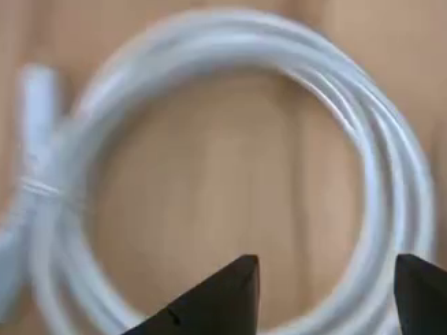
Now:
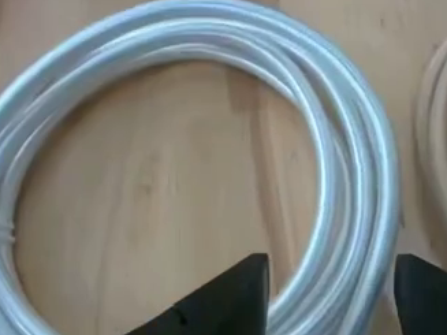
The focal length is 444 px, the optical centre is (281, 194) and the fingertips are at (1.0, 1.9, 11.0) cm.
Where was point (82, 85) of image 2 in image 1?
[156, 86]
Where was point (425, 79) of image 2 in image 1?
out of view
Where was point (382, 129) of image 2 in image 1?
[418, 161]
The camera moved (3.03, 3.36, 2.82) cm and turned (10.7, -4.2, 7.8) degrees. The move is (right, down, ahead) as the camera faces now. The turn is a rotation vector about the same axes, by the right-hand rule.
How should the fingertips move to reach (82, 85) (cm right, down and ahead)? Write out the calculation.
Same point in image 1: (156, 86)
Lens distortion: small
With the camera's turn undone = (156, 86) rotated by (-10.7, 4.2, -7.8) degrees = (186, 187)
Parallax in x = 186 − 82 = 104 px
Pixels from centre = 186 − 281 = -95 px
Depth = (focal length × move right − pixels from centre × move ahead) ÷ parallax = (444 × 3.03 − (-95) × 2.82) ÷ 104 = (1345.32 − (-267.9)) ÷ 104 = 1613.22 ÷ 104 = 15.5 cm
Right of the camera = (x − centre x) × depth ÷ focal length = (82 − 281) × 15.5 ÷ 444 = -6.9 cm
Down from the camera = (y − centre y) × depth ÷ focal length = (85 − 194) × 15.5 ÷ 444 = -3.8 cm
Offset = (right, down, depth) − fingertips = (-6.9, -3.8, 15.5) − (1.0, 1.9, 11.0) = (-7.9, -5.7, 4.5) cm
Between the fingers? no
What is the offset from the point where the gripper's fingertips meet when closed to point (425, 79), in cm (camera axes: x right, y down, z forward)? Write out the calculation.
Same point in image 1: out of view, so can't triangulate
Depth ≈ 16.5 cm
Right of the camera = (x − centre x) × depth ÷ focal length = (425 − 281) × 16.5 ÷ 444 = 5.4 cm
Down from the camera = (y − centre y) × depth ÷ focal length = (79 − 194) × 16.5 ÷ 444 = -4.3 cm
Offset = (right, down, depth) − fingertips = (5.4, -4.3, 16.5) − (1.0, 1.9, 11.0) = (4.4, -6.2, 5.5) cm
Between the fingers? no
